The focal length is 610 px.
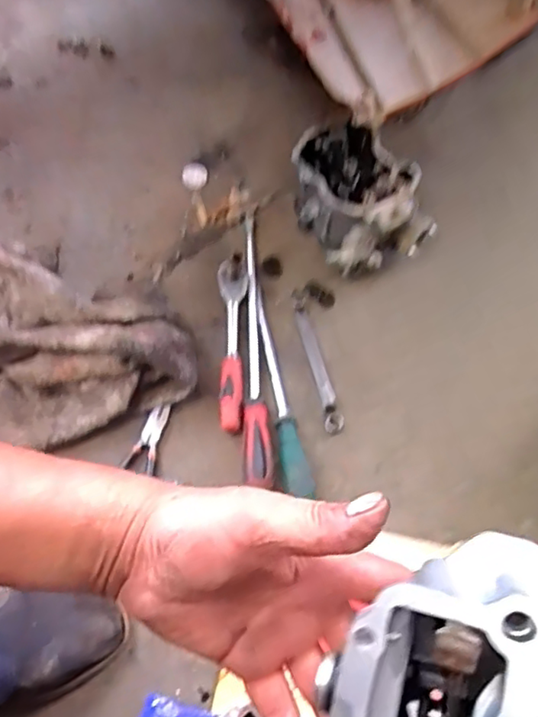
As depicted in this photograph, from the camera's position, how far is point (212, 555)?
0.272 metres

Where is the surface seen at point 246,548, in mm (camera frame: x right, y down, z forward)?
(-10, 84, 269)

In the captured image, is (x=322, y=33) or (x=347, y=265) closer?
(x=347, y=265)

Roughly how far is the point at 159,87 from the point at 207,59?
109 millimetres

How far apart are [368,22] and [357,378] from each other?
0.714 metres

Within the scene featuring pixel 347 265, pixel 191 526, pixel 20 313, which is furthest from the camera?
pixel 347 265

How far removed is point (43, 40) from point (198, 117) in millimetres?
297

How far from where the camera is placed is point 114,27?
1.036m

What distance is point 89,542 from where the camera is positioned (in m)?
0.292

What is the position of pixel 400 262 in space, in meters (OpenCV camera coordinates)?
(0.181, -0.132, 0.841)

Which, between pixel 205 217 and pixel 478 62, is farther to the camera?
pixel 478 62

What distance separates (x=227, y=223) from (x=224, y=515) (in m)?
0.670

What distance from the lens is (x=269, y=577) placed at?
28.7 cm

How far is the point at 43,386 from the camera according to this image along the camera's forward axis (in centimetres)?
69.8

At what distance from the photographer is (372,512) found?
0.251 metres

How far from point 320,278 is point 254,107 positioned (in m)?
0.376

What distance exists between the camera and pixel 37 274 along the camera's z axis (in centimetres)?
71.8

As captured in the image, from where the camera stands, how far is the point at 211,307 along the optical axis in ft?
2.636

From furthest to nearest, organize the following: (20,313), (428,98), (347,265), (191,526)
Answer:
(428,98) → (347,265) → (20,313) → (191,526)

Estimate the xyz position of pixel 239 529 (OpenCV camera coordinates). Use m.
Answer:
(-0.013, 0.075, 0.268)

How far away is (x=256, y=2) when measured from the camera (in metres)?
1.091

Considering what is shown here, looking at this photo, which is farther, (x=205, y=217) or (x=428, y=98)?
(x=428, y=98)

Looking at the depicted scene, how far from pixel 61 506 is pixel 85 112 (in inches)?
32.73
